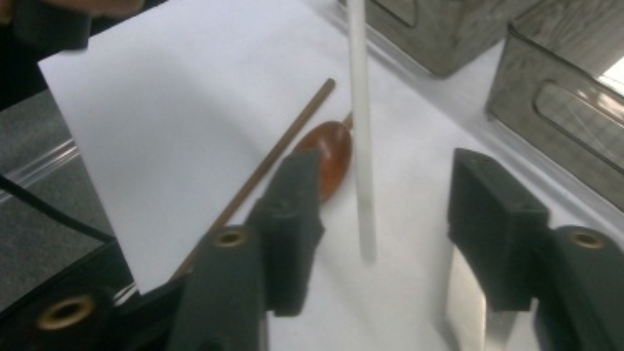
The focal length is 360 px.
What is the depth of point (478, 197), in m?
0.084
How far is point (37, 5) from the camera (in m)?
0.163
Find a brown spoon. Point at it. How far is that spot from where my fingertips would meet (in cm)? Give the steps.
Where the fingertips would meet: at (381, 172), depth: about 11.2 cm
Brown spoon: at (328, 155), depth: about 24.1 cm
Ahead = object depth - fingertip depth = 24.1 - 11.2 = 12.9 cm
Right of the fingertips: about -2.5 cm
Down from the fingertips: about -0.4 cm
Total distance = sqrt(ahead^2 + right^2 + down^2) = sqrt(12.9^2 + (-2.5)^2 + (-0.4)^2) = 13.1 cm
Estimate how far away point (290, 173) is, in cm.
8.8
